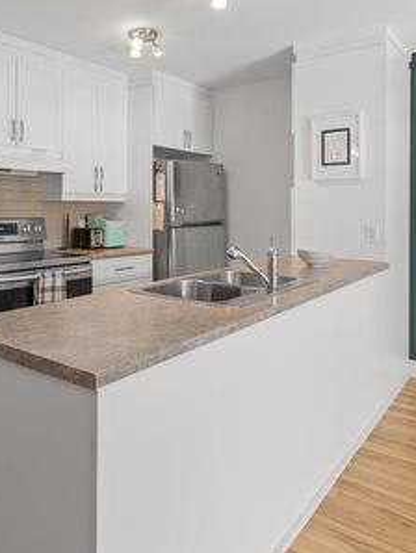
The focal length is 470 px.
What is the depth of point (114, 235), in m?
4.25
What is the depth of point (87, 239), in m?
4.17
